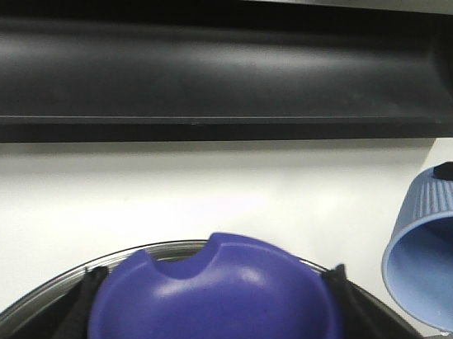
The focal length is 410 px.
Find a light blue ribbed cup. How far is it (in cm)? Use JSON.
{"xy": [432, 255], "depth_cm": 28.0}
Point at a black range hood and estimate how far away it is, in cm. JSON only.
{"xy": [188, 70], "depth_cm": 37.8}
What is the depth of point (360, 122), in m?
0.395
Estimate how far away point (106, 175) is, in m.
0.417
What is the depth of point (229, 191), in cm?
45.4
